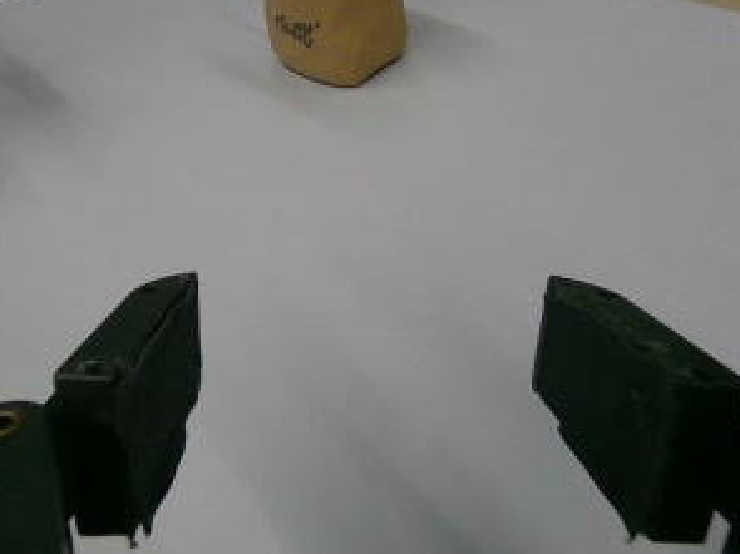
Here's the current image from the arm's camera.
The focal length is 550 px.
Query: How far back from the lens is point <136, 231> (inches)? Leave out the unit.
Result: 10.1
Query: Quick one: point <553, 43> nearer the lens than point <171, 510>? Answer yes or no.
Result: No.
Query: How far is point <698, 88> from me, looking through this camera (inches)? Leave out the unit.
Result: 11.3
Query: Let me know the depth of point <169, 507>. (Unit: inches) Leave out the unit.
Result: 6.8
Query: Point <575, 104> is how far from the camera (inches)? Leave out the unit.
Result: 11.3
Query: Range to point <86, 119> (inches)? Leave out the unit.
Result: 12.9
